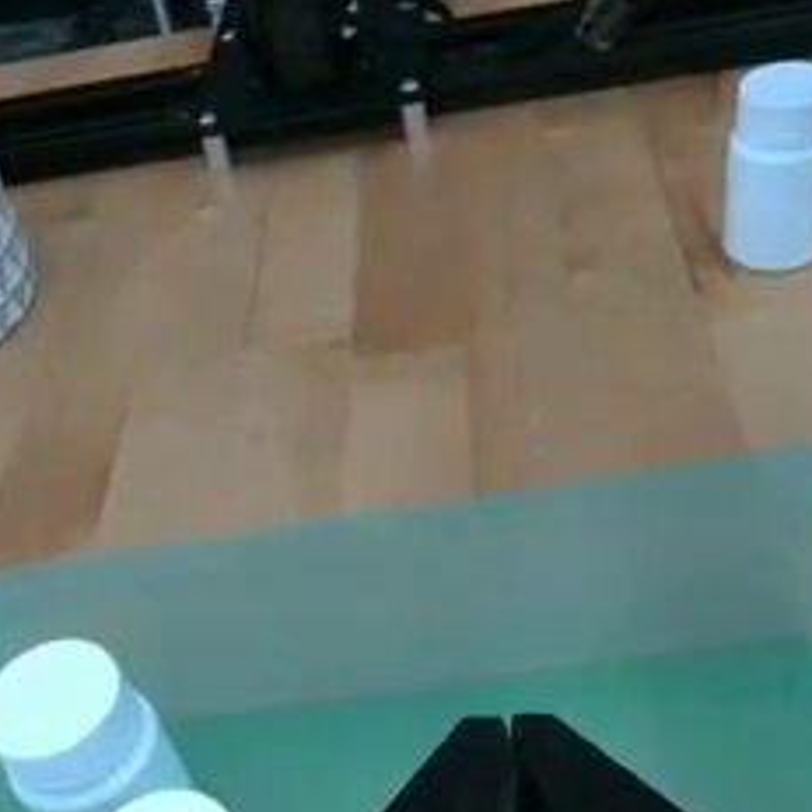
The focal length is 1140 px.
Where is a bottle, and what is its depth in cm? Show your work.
Position in the image: (64, 715)
Endpoints: (11, 784), (139, 693)
Size in pixels = sqrt((139 - 11)^2 + (784 - 693)^2) = 157 px
Real size ≈ 3.7 cm
Distance from the camera = focal length * real size / size in pixels = 1140 * 3.7 / 157 = 26.9 cm
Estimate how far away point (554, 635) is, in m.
0.336
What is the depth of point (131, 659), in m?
0.335
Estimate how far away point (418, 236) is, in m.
0.537
